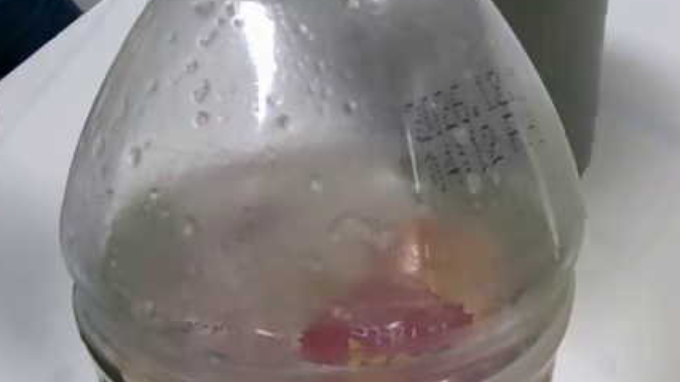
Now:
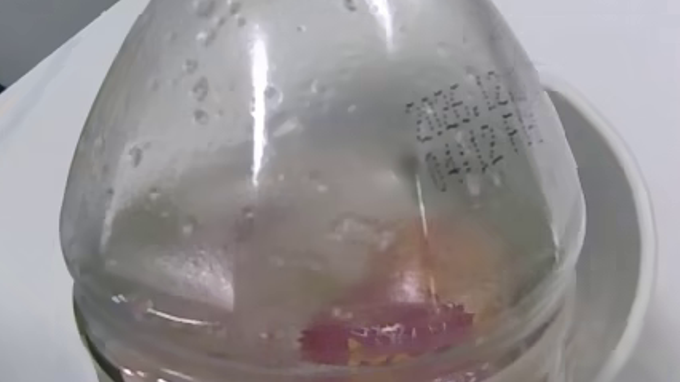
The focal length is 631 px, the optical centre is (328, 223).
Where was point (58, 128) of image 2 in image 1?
[115, 42]
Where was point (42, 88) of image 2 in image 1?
[101, 17]
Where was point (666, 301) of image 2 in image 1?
out of view
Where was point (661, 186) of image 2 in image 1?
out of view
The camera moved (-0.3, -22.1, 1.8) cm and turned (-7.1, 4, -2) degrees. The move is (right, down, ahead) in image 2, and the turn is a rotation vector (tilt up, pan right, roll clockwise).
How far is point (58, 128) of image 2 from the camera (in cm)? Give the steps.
In image 1: (115, 42)
Lens distortion: small
Corrected for the turn = (115, 42) rotated by (7.1, -4, 2) degrees = (62, -61)
Parallax in y = -61 − 128 = -189 px
Pixels from centre = -61 − 223 = -284 px
Depth = (focal length × move down − pixels from centre × move ahead) ÷ parallax = (631 × (-22.1) − (-284) × 1.8) ÷ (-189) = (-13945.1 − (-511.2)) ÷ (-189) = -13433.9 ÷ (-189) = 71.1 cm
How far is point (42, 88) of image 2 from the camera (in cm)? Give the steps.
In image 1: (101, 17)
Lens distortion: small
Corrected for the turn = (101, 17) rotated by (7.1, -4, 2) degrees = (46, -91)
Parallax in y = -91 − 88 = -179 px
Pixels from centre = -91 − 223 = -314 px
Depth = (focal length × move down − pixels from centre × move ahead) ÷ parallax = (631 × (-22.1) − (-314) × 1.8) ÷ (-179) = (-13945.1 − (-565.2)) ÷ (-179) = -13379.9 ÷ (-179) = 74.7 cm
